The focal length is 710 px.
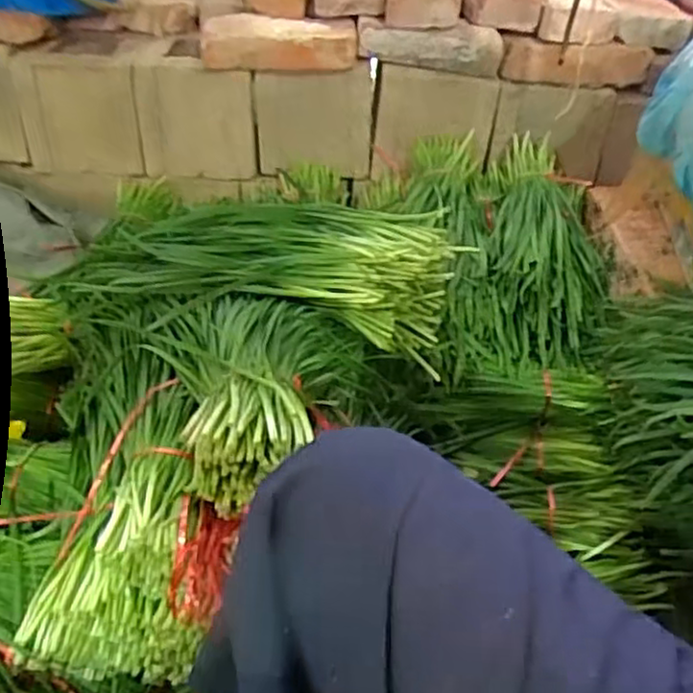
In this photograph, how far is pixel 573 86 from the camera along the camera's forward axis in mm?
1167

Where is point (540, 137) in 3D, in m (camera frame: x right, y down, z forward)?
(0.337, -0.362, 1.233)

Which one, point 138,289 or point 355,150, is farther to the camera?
point 355,150

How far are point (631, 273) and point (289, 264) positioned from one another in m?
0.512

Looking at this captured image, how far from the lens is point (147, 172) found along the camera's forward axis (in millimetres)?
1324

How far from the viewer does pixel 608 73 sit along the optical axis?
1159mm

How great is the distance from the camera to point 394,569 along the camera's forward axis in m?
0.397

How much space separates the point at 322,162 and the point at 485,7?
1.255 feet

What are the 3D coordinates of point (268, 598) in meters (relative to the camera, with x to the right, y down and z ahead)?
(-0.048, 0.156, 0.441)

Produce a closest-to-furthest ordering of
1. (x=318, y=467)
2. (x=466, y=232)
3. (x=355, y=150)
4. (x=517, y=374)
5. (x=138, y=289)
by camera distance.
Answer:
1. (x=318, y=467)
2. (x=138, y=289)
3. (x=517, y=374)
4. (x=466, y=232)
5. (x=355, y=150)

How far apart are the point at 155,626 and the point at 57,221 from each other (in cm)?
83.0

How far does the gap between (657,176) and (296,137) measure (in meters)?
0.611

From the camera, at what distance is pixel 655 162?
97.9 cm

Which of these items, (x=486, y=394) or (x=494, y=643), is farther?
(x=486, y=394)

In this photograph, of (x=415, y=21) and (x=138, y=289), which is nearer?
(x=138, y=289)

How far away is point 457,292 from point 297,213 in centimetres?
23.5

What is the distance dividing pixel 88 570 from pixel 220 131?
2.787 ft

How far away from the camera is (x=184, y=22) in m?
1.357

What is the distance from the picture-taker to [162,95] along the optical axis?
47.28 inches

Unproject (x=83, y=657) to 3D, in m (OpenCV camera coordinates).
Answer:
(-0.248, 0.293, 0.673)

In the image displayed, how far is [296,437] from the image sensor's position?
58.8cm

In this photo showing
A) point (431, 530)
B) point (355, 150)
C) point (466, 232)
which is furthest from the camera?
point (355, 150)

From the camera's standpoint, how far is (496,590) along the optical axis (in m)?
0.376
